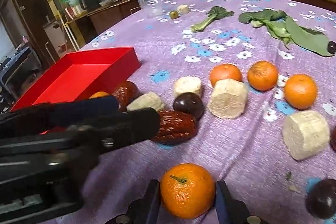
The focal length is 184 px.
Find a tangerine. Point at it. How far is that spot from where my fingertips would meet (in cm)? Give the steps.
Where the fingertips would meet: pixel (187, 188), depth ≈ 12.9 cm
Tangerine: pixel (187, 190), depth ≈ 10.3 cm
Forward = object depth − fingertip depth = 10.3 − 12.9 = -2.6 cm
Right of the fingertips ≈ 0.0 cm
Down from the fingertips ≈ -0.6 cm
Straight-line distance = √(forward² + right² + down²) = √((-2.6)² + 0.0² + (-0.6)²) = 2.7 cm
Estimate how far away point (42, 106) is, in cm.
10.8
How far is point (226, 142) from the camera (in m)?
0.151
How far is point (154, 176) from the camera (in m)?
0.144
